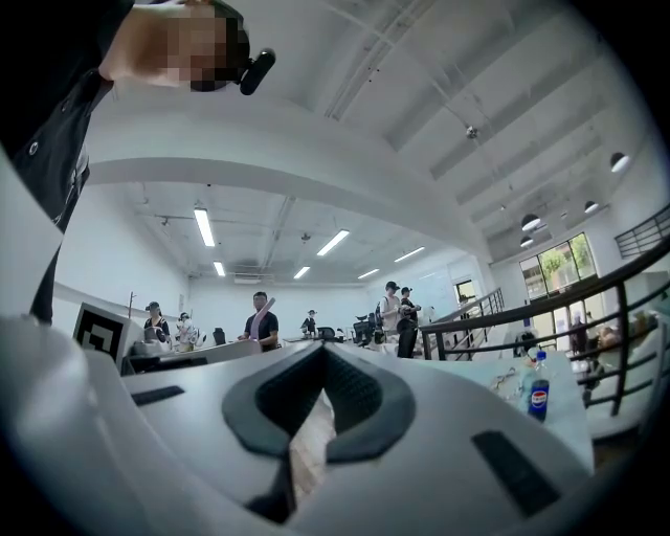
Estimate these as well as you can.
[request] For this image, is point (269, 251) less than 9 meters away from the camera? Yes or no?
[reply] yes
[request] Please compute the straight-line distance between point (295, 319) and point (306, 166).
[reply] 5.7 meters
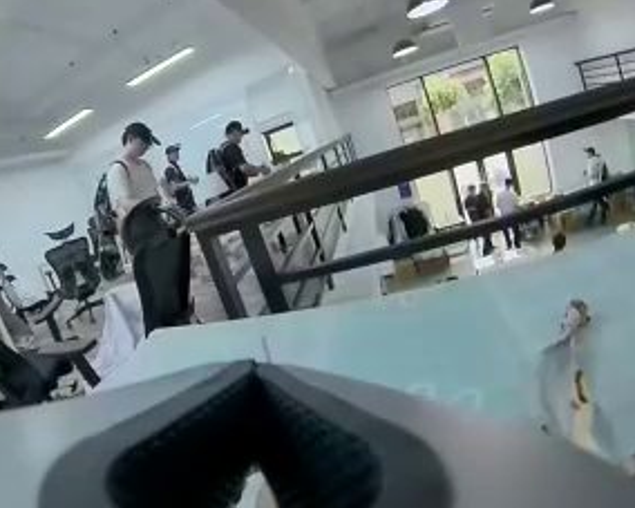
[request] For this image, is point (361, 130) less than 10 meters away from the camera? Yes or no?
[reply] yes
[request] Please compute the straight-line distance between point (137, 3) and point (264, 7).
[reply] 2.6 meters
